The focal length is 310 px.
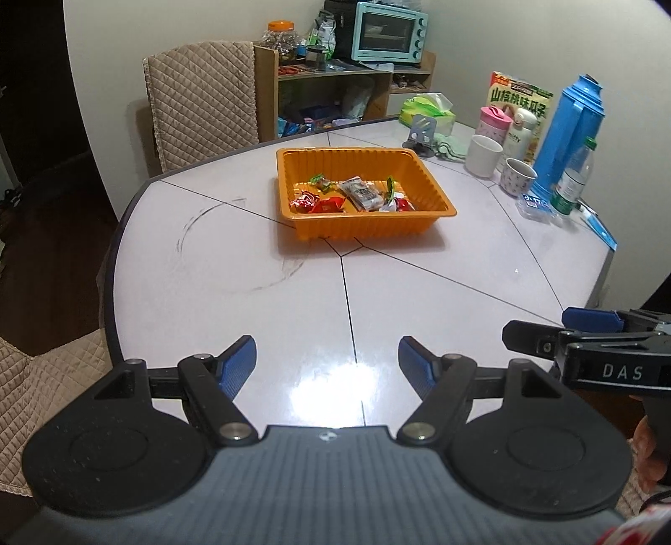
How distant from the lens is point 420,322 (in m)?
0.408

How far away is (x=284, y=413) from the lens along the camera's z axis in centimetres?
31.5

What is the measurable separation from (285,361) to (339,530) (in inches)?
13.21

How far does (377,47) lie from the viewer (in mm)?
1206

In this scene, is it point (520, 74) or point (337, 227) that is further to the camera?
point (520, 74)

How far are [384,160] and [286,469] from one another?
2.022 ft

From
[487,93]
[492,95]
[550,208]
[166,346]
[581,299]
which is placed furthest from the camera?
[487,93]

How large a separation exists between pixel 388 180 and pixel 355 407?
16.39 inches

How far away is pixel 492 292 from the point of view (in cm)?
45.2

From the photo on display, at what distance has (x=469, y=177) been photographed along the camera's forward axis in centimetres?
68.9

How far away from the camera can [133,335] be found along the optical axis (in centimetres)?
35.3

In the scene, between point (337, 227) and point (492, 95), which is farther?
point (492, 95)

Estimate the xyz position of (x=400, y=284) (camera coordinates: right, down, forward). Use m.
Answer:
(0.107, 0.029, 0.452)

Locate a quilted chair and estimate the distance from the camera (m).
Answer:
(201, 100), 1.025 m

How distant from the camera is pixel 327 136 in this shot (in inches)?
30.13

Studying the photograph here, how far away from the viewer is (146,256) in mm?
446

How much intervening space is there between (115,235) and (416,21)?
1580 mm

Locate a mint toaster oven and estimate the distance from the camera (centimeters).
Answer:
[389, 33], 119.2 centimeters

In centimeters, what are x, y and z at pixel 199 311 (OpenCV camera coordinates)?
(-17.2, 6.3, 39.2)
